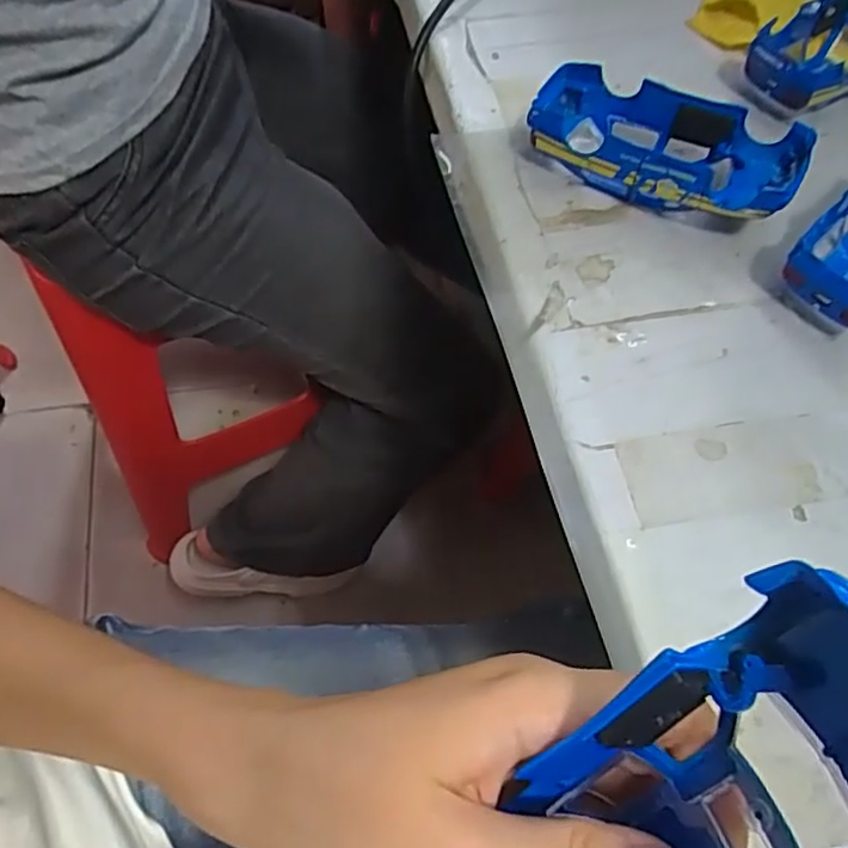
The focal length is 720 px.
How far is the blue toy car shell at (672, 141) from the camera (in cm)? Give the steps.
Edge pixels: (528, 110), (798, 188)
Actual span ≈ 14.1 cm
Span in pixels = sqrt((798 - 528)^2 + (188 - 110)^2) = 281 px
Depth = focal length * actual span / span in pixels = 720 * 14.1 / 281 = 36.1 cm
